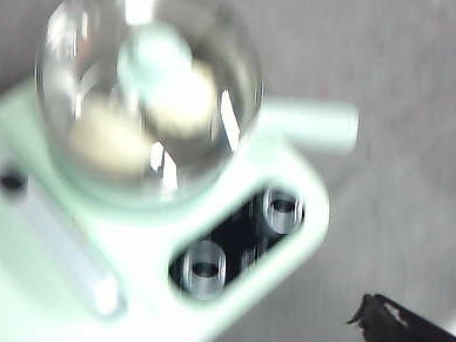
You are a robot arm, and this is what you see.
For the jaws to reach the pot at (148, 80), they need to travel 1.3cm left, 1.7cm up and 22.7cm forward.
